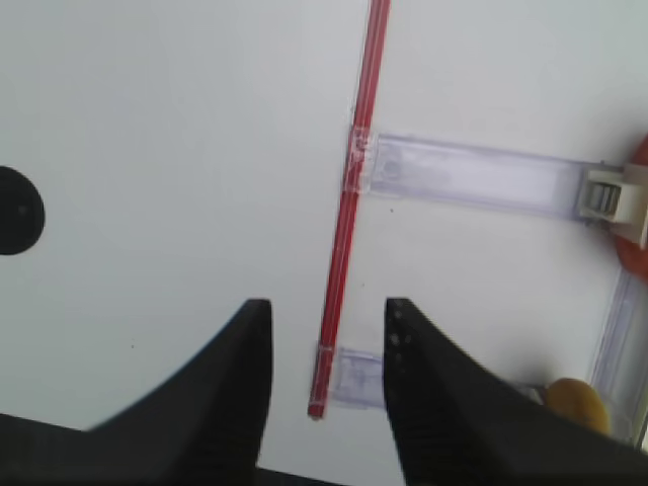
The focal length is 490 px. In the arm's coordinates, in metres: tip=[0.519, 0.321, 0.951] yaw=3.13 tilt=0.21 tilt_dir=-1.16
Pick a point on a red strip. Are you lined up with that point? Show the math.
Red strip: pixel (345, 253)
Where the gripper would land: (350, 210)
Error right in the image ~ -0.003 m
Error up in the image ~ -0.027 m
Image right, in the arm's axes = (cos(yaw), sin(yaw)) = (cos(3.13), sin(3.13)) = (-1.000, 0.012)
Image up, in the arm's axes = (-sin(yaw), cos(yaw)) = (-0.012, -1.000)
Move = error right * image right + error up * image up = -0.003 * (-1.000, 0.012) + (-0.027) * (-0.012, -1.000) = (0.003, 0.027) m
Target = tip + move = (0.519, 0.321) + (0.003, 0.027) = (0.522, 0.348) m
Distance to move = sqrt(0.003**2 + 0.027**2) = 0.027 m
Lined up (within 0.02 m)? 0.027 >= 0.02, so no
